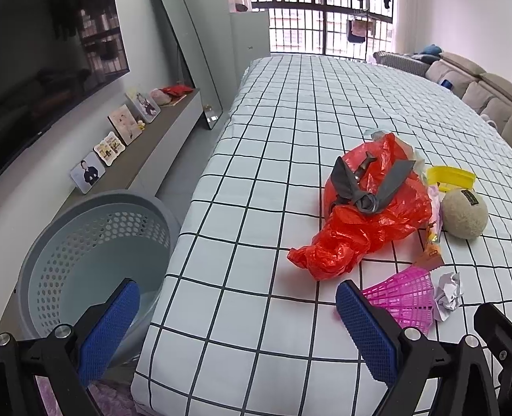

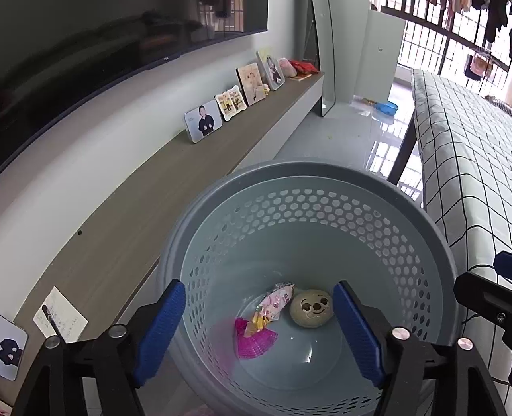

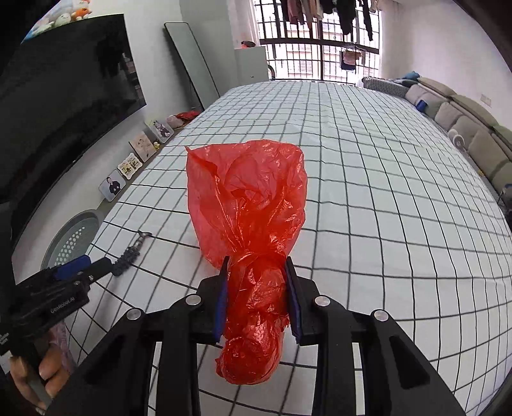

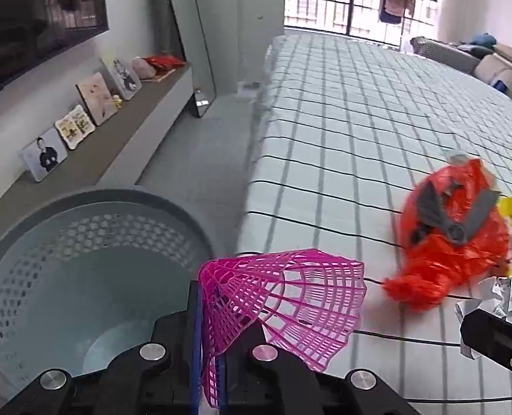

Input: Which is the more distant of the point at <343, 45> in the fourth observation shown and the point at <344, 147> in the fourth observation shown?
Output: The point at <343, 45> in the fourth observation shown
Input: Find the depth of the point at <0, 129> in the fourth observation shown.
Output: 28.1 inches
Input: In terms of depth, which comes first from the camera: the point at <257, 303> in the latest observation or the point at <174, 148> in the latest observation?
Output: The point at <257, 303> in the latest observation
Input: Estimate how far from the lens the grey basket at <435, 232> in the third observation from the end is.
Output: 7.6 inches
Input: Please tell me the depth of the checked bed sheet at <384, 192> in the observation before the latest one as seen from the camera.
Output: 9.5 inches
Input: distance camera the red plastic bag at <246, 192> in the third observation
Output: 4.9 inches
